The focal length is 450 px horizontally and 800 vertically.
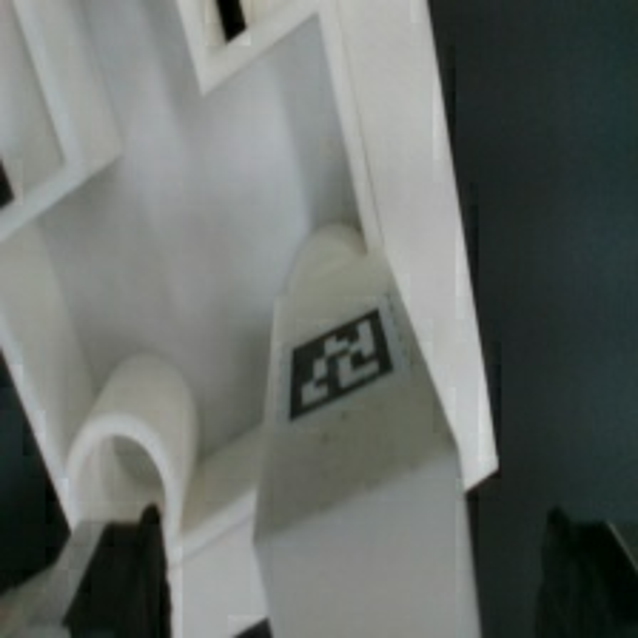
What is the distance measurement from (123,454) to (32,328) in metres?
0.038

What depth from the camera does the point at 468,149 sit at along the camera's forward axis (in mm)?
145

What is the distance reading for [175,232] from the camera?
0.145 meters

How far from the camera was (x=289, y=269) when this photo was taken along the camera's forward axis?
0.149 m

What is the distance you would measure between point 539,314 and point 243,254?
0.336 ft

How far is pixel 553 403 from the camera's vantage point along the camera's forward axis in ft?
0.537

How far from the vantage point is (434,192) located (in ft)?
0.389

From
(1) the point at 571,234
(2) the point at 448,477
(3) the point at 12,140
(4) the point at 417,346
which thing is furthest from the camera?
(1) the point at 571,234

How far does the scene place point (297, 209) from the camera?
146mm

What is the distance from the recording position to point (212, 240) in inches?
5.77

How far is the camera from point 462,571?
0.069m

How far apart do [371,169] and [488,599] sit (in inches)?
4.59

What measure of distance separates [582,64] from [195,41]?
117mm

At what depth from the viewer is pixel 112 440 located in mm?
152

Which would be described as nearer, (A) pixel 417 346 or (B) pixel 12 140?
(A) pixel 417 346

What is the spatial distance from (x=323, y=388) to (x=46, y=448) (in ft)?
0.296

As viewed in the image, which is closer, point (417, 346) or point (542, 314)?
point (417, 346)

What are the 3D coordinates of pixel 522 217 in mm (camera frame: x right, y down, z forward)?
(66, -18, 150)

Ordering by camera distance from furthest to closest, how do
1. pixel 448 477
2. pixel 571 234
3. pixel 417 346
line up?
pixel 571 234
pixel 417 346
pixel 448 477

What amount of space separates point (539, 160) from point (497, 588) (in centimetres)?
9.4

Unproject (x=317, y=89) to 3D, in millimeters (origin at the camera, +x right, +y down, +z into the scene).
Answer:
(-2, -39, 139)

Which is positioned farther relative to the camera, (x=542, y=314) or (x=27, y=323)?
(x=542, y=314)

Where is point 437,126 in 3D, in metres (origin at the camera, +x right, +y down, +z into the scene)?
(0.029, -0.027, 0.116)
